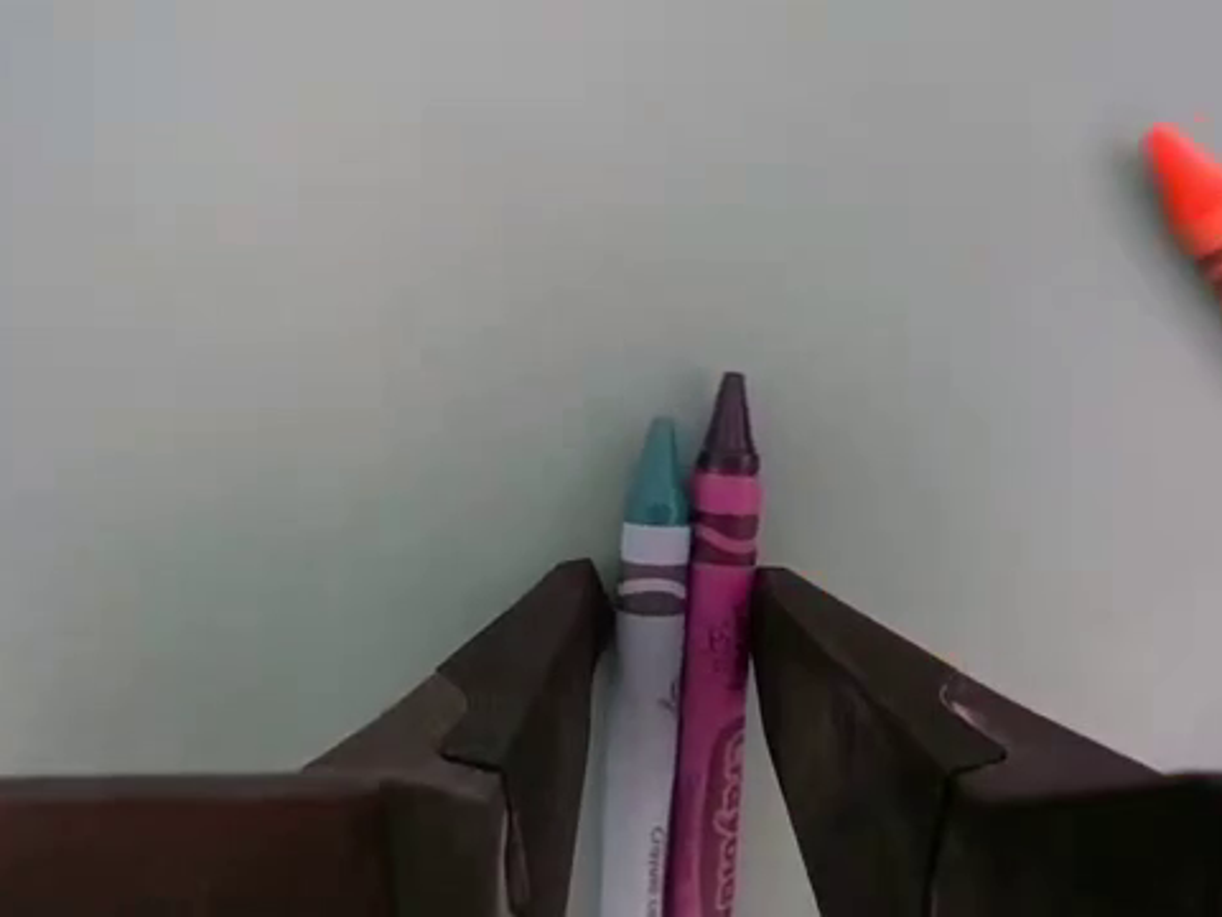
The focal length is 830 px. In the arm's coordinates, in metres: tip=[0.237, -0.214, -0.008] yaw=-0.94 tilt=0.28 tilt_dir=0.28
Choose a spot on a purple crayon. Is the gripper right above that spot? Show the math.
Purple crayon: at (711, 666)
Where the gripper would land: (666, 609)
Error right in the image: about 0.003 m
Error up in the image: about -0.004 m
Image right, in the arm's axes = (cos(yaw), sin(yaw)) = (cos(-0.94), sin(-0.94)) = (0.590, -0.808)
Image up, in the arm's axes = (-sin(yaw), cos(yaw)) = (0.808, 0.590)
Move = error right * image right + error up * image up = 0.003 * (0.590, -0.808) + (-0.004) * (0.808, 0.590) = (-0.001, -0.005) m
Goal = tip + move = (0.237, -0.214) + (-0.001, -0.005) = (0.236, -0.219) m
Distance to move = sqrt((-0.001)^2 + (-0.005)^2) = 0.005 m
Lined up (within 0.02 m)? 0.005 < 0.02, so yes
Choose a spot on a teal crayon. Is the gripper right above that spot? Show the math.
Teal crayon: at (653, 640)
Where the gripper would land: (666, 609)
Error right in the image: about -0.003 m
Error up in the image: about -0.001 m
Image right, in the arm's axes = (cos(yaw), sin(yaw)) = (cos(-0.94), sin(-0.94)) = (0.590, -0.808)
Image up, in the arm's axes = (-sin(yaw), cos(yaw)) = (0.808, 0.590)
Move = error right * image right + error up * image up = -0.003 * (0.590, -0.808) + (-0.001) * (0.808, 0.590) = (-0.003, 0.002) m
Goal = tip + move = (0.237, -0.214) + (-0.003, 0.002) = (0.234, -0.212) m
Distance to move = sqrt((-0.003)^2 + 0.002^2) = 0.004 m
Lined up (within 0.02 m)? 0.004 < 0.02, so yes
